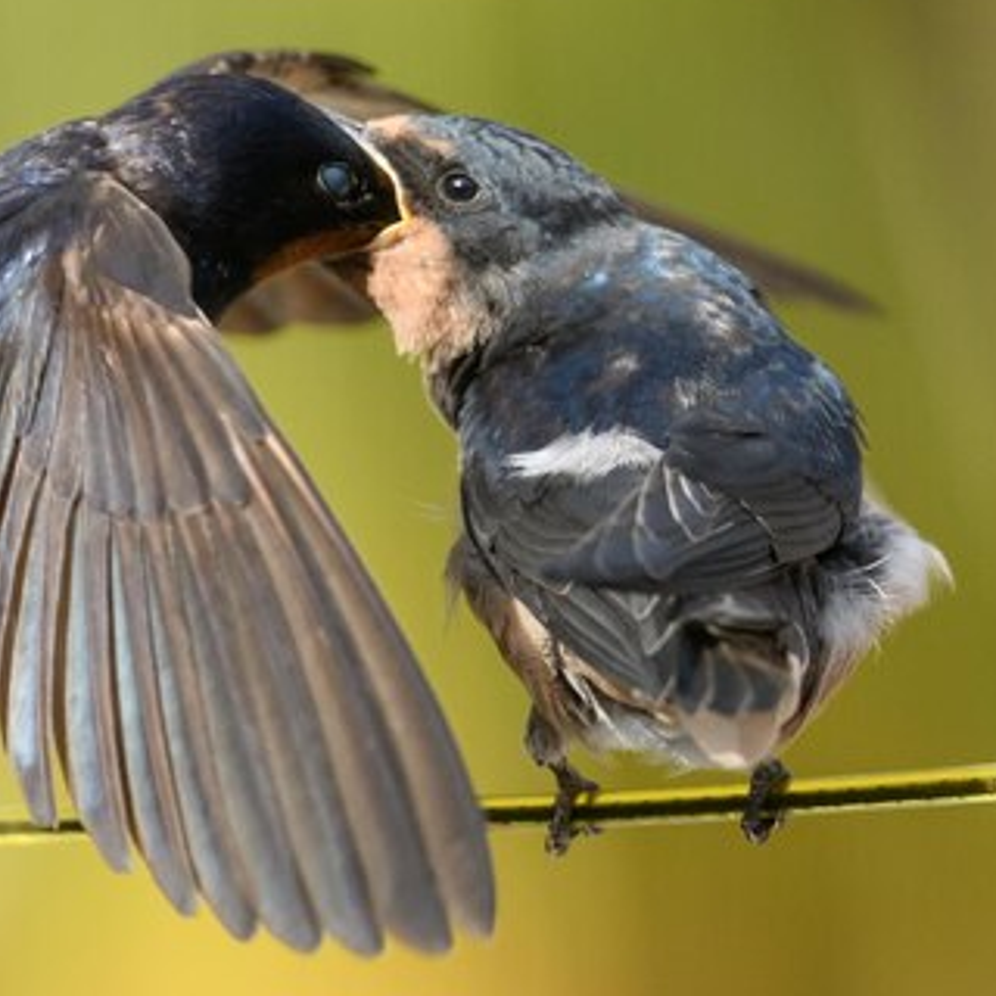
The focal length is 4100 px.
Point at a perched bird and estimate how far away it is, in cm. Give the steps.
Location: (633, 462)
Edges: (440, 119), (776, 817)
Size in the image = √((776 − 440)² + (817 − 119)²) = 775 px
Physical size ≈ 9.0 cm
Distance = focal length × physical size / size in the image = 4100 × 9.0 / 775 = 47.6 cm
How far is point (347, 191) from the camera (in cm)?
49.9
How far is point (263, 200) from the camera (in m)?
0.494
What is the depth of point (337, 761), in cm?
38.5
